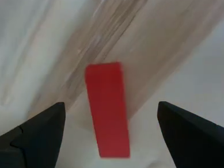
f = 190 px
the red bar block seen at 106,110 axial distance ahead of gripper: 2.2 cm
